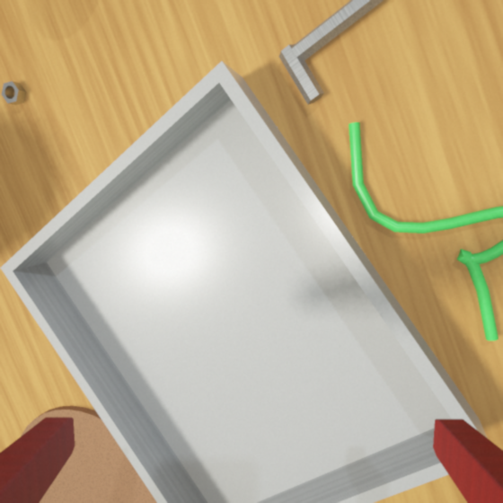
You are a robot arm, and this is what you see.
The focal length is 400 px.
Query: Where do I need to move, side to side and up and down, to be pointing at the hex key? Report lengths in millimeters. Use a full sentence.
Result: The planar move that aligns the end effector with the hex key is 24 mm to the right and 122 mm up.
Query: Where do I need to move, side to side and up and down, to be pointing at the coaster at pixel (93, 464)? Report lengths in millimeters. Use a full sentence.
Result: The planar move that aligns the end effector with the coaster is 91 mm to the left and 87 mm down.
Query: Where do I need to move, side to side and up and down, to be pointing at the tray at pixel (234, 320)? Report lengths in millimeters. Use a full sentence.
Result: The planar move that aligns the end effector with the tray is 9 mm to the left and 7 mm up.
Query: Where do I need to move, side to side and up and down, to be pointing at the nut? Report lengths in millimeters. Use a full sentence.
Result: The planar move that aligns the end effector with the nut is 123 mm to the left and 116 mm up.
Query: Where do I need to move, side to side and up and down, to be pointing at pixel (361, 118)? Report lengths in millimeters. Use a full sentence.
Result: The planar move that aligns the end effector with pixel (361, 118) is 43 mm to the right and 94 mm up.
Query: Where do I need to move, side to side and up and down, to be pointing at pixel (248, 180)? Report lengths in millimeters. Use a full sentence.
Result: The planar move that aligns the end effector with pixel (248, 180) is 2 mm to the left and 70 mm up.
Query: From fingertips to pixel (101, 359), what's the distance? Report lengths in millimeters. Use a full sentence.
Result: The gap between the jaw tips and pixel (101, 359) is about 124 mm.
